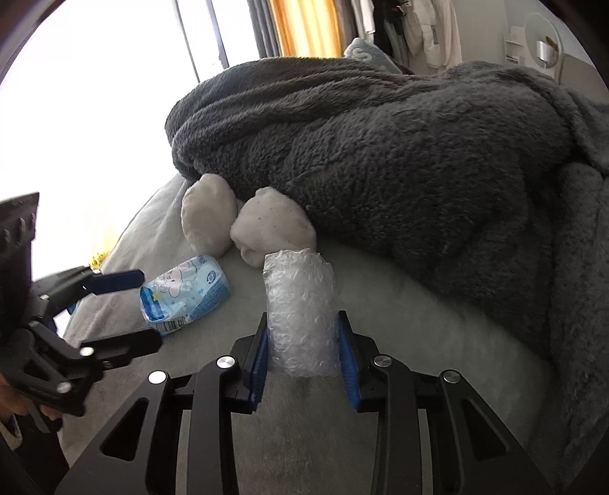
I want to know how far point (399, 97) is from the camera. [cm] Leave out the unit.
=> 14.0
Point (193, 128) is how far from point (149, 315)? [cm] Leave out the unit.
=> 18.2
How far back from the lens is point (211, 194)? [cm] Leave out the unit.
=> 17.2
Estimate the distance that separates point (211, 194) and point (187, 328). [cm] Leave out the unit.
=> 10.5
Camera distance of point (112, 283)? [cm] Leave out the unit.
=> 15.1
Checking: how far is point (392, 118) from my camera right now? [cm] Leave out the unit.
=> 11.5
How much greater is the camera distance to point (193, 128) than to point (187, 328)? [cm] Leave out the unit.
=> 4.2
